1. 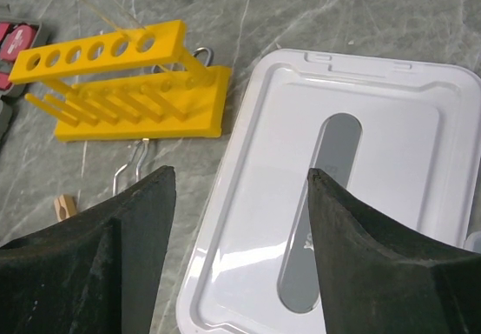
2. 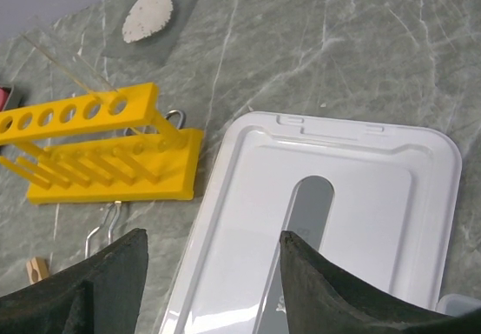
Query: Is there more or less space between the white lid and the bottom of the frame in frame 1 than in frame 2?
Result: more
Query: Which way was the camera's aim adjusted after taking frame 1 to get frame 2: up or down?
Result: up
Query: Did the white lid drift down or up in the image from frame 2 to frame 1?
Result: up
